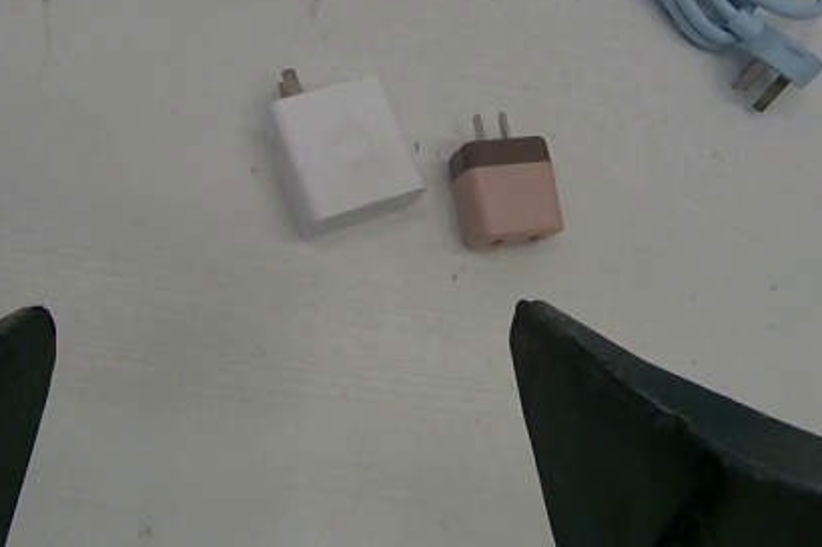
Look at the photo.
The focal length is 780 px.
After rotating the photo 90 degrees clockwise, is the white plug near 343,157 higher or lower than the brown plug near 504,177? higher
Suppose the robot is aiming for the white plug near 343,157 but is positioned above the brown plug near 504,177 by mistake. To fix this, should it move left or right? left
